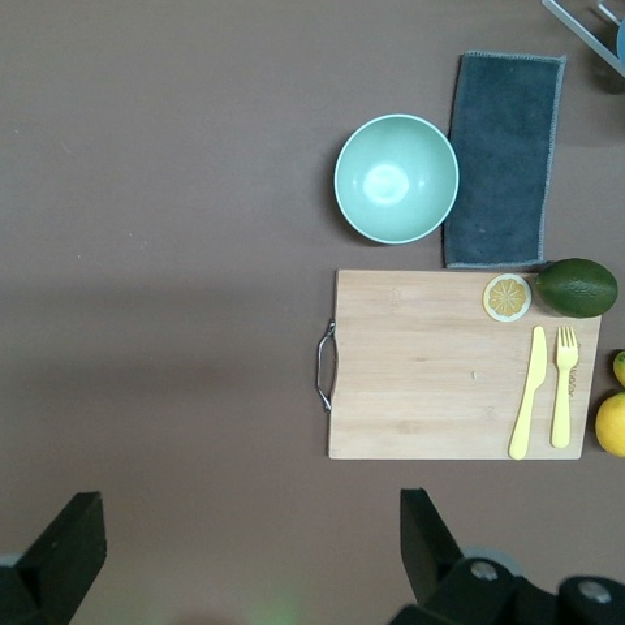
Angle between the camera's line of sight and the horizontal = 79 deg
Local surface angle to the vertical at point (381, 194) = 89 deg
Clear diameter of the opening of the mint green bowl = 12.2 centimeters
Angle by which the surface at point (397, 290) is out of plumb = 88 deg
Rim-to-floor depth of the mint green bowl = 3.9 centimeters
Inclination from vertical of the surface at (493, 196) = 89 deg
